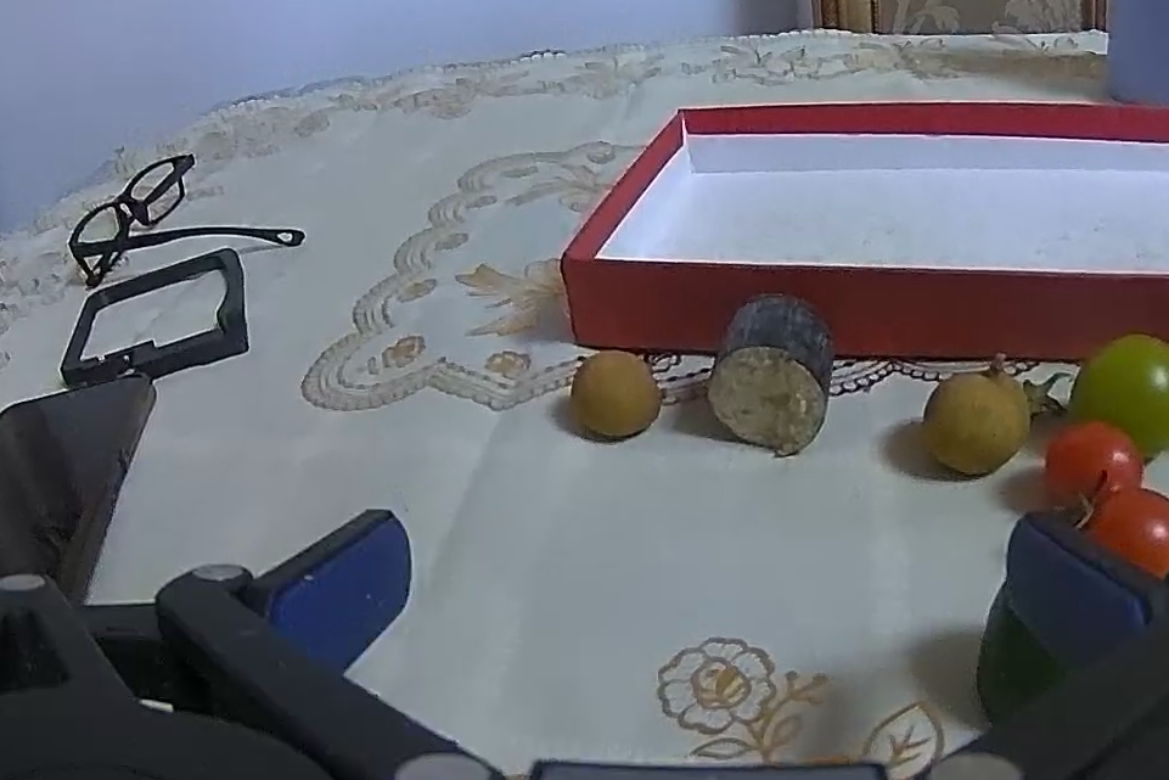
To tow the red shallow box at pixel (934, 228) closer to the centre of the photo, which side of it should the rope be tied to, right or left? left
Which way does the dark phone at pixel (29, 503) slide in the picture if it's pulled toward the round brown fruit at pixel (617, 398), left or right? right
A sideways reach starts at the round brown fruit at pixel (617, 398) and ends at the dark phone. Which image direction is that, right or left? left
